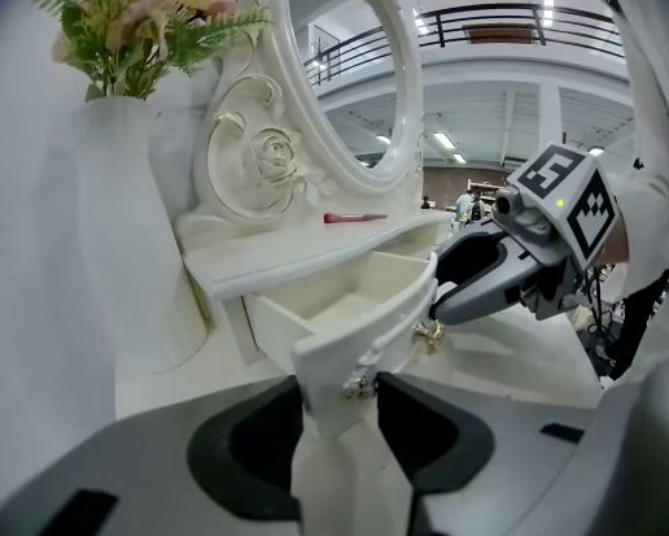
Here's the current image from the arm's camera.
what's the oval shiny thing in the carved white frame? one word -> mirror
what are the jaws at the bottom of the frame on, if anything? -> They're closed around or right at the knob on the front of the small white drawer.
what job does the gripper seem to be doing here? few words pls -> opening or closing a drawer
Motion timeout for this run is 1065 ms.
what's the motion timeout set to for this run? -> The motion timeout is 1065 ms.
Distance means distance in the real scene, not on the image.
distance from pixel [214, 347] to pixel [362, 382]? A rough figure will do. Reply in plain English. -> Straight line: 0.16 m.
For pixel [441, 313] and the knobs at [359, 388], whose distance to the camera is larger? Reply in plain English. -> Pixel [441, 313] is deeper.
